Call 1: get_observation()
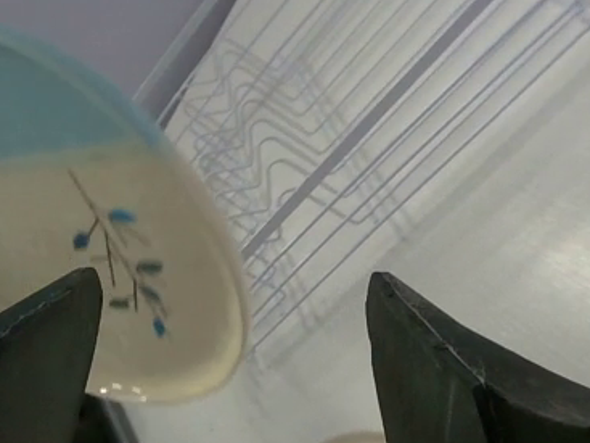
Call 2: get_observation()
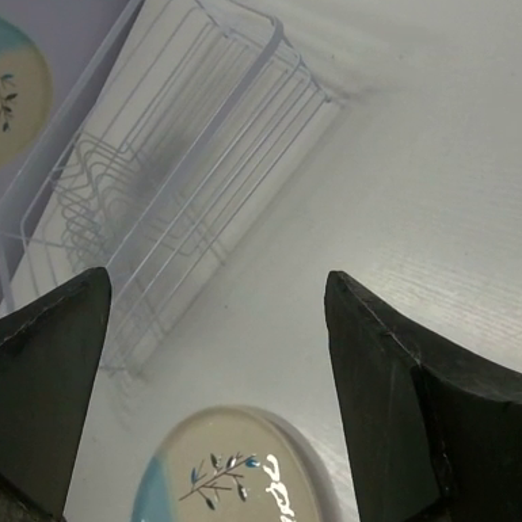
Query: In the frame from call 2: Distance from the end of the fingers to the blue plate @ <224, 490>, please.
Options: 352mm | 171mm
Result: 352mm
